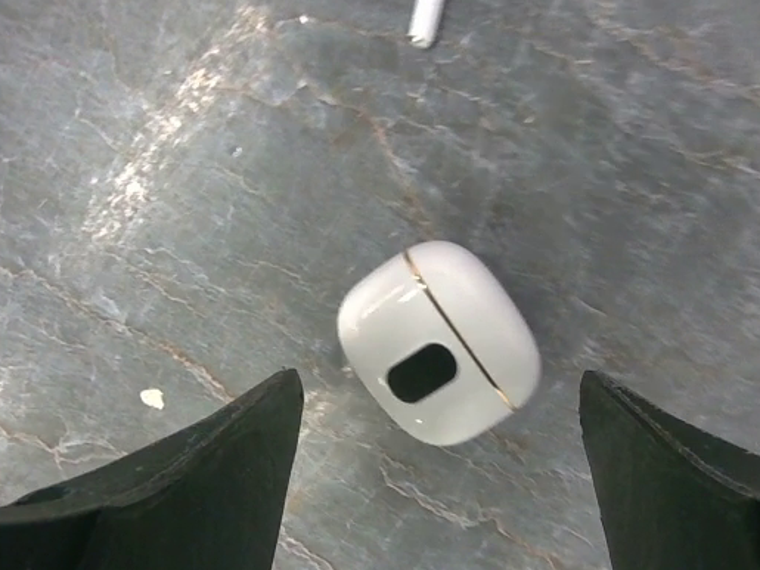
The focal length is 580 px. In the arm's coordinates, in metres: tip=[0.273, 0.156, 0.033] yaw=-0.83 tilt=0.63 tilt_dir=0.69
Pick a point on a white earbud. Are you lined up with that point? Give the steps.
White earbud: pixel (431, 3)
Spot straight below the gripper: (440, 388)
Error right in the picture ~ -0.001 m
Error up in the picture ~ 0.095 m
Picture right, in the arm's axes = (cos(yaw), sin(yaw)) = (cos(-0.83), sin(-0.83)) = (0.675, -0.738)
Picture up, in the arm's axes = (-sin(yaw), cos(yaw)) = (0.738, 0.675)
Move = error right * picture right + error up * picture up = -0.001 * (0.675, -0.738) + 0.095 * (0.738, 0.675) = (0.069, 0.065) m
Target = tip + move = (0.273, 0.156) + (0.069, 0.065) = (0.342, 0.221) m
Distance to move = sqrt(0.069**2 + 0.065**2) = 0.095 m
Lined up (within 0.02 m)? 0.095 >= 0.02, so no
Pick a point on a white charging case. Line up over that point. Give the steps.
White charging case: pixel (436, 337)
Spot straight below the gripper: (440, 388)
Error right in the picture ~ -0.001 m
Error up in the picture ~ 0.013 m
Picture right, in the arm's axes = (cos(yaw), sin(yaw)) = (cos(-0.83), sin(-0.83)) = (0.675, -0.738)
Picture up, in the arm's axes = (-sin(yaw), cos(yaw)) = (0.738, 0.675)
Move = error right * picture right + error up * picture up = -0.001 * (0.675, -0.738) + 0.013 * (0.738, 0.675) = (0.009, 0.010) m
Target = tip + move = (0.273, 0.156) + (0.009, 0.010) = (0.282, 0.166) m
Distance to move = sqrt(0.009**2 + 0.010**2) = 0.013 m
Lined up already (within 0.02 m)? 0.013 < 0.02, so yes
